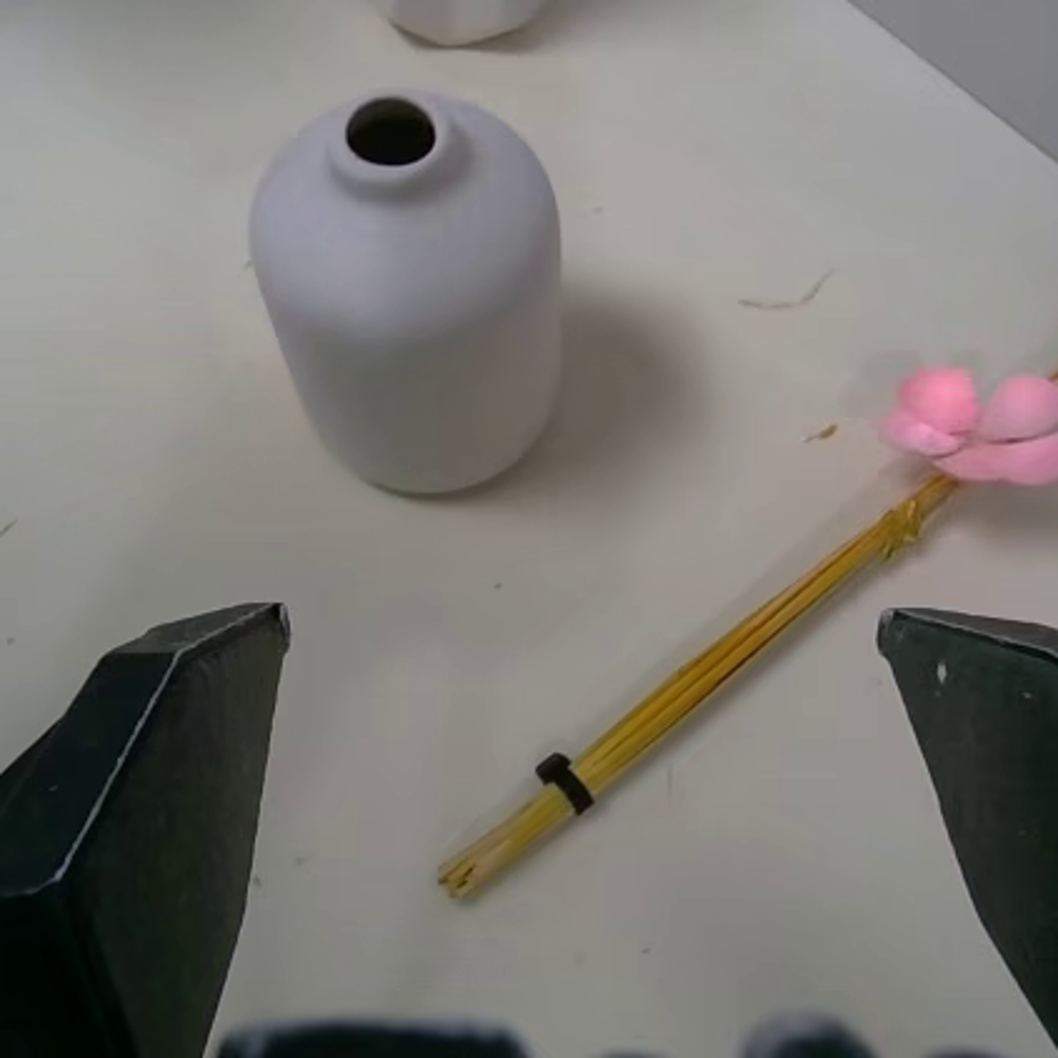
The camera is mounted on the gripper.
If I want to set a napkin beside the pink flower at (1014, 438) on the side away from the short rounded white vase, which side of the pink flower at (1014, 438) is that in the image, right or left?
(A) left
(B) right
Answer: B
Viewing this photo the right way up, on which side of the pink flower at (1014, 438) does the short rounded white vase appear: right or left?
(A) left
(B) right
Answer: A
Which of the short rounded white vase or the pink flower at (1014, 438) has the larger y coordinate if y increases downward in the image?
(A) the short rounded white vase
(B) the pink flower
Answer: B
